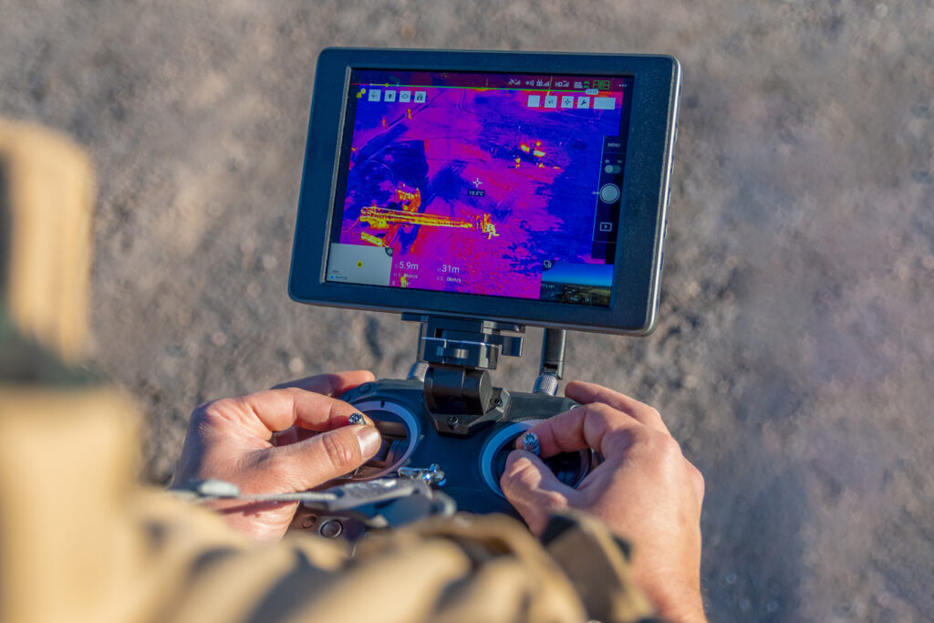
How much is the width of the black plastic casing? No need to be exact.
21 cm
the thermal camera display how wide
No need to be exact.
16 cm
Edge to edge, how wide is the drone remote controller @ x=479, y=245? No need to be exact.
21 cm
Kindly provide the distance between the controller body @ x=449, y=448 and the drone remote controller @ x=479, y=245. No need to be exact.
12 cm
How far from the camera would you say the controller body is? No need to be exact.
62 cm
